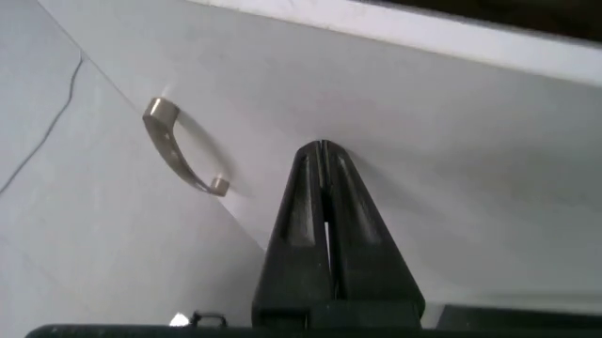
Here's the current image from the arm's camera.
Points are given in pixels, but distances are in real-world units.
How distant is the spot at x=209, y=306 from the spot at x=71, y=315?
0.363 m.

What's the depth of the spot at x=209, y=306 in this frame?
0.786 m.

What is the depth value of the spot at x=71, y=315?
0.792 m.

